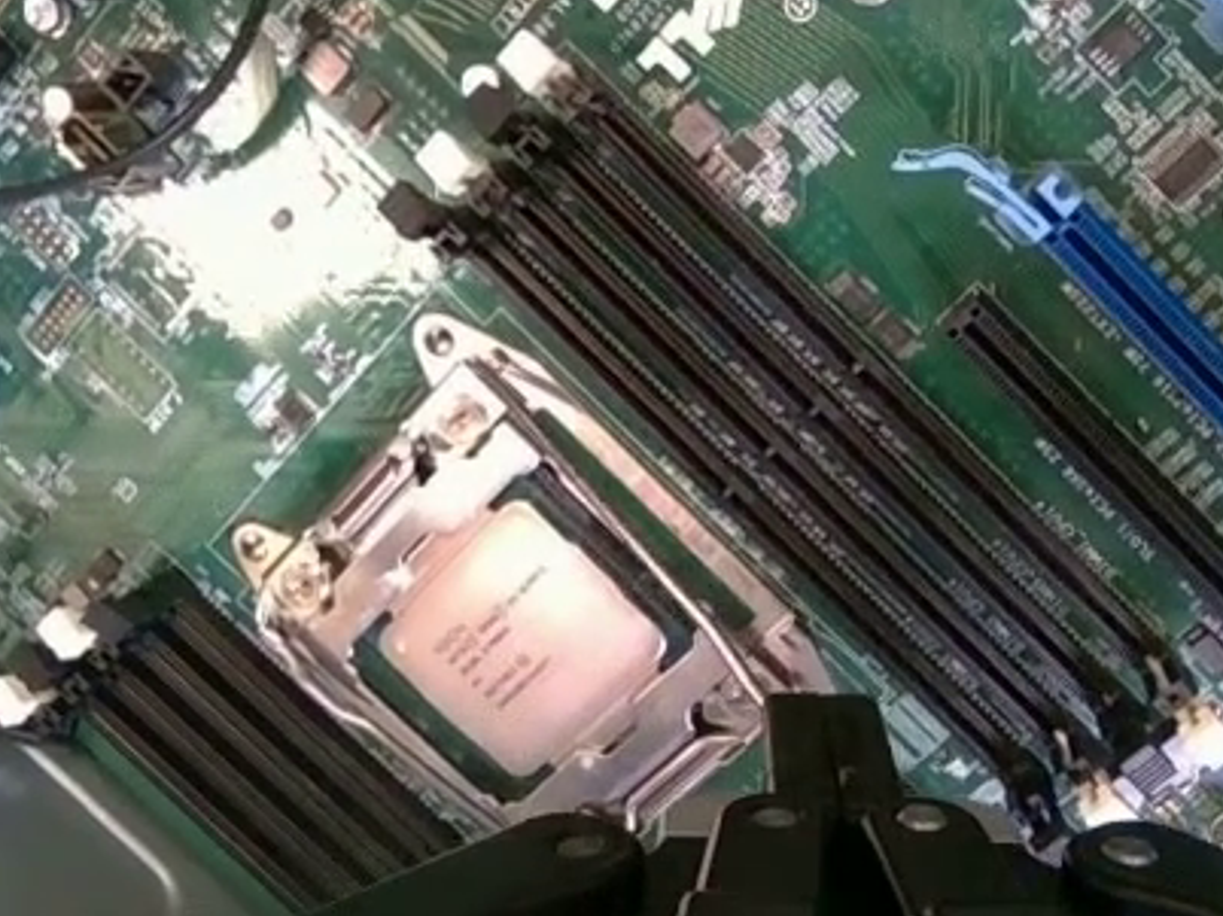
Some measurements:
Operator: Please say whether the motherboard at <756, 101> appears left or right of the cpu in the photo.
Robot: Right.
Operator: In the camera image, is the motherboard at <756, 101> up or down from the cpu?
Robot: Up.
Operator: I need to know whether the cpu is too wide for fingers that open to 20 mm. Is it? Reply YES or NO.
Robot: YES.
